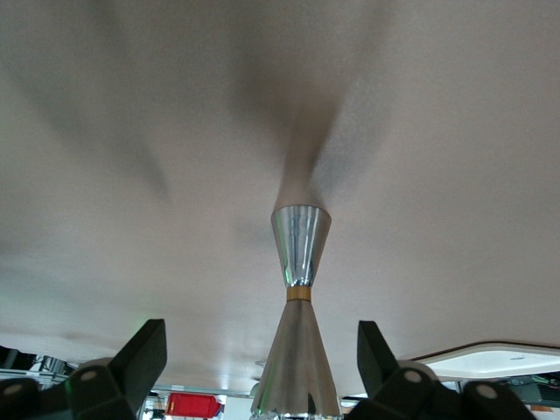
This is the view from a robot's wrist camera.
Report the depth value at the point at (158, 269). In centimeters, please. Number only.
32.2
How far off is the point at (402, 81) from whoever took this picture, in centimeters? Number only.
13.2
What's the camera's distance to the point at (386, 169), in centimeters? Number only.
17.8
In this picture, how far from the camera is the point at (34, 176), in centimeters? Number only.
20.0
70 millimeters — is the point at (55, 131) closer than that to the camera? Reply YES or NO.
NO
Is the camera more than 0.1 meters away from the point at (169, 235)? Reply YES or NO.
YES
